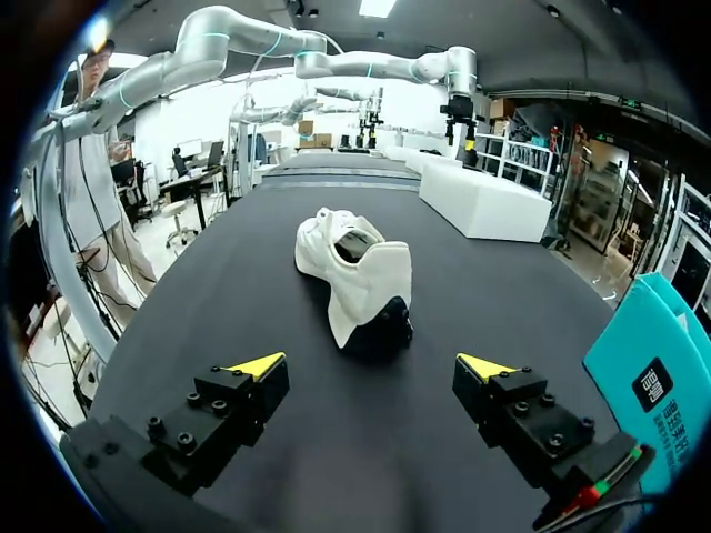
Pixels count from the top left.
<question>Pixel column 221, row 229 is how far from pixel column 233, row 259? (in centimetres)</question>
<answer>18 cm</answer>
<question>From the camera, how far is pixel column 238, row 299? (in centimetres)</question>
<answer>29 cm</answer>
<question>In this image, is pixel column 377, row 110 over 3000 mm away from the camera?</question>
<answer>no</answer>
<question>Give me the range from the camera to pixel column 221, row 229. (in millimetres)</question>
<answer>489 mm</answer>
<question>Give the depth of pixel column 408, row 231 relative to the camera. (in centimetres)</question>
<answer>54 cm</answer>
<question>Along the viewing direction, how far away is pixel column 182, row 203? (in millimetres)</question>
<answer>1853 mm</answer>
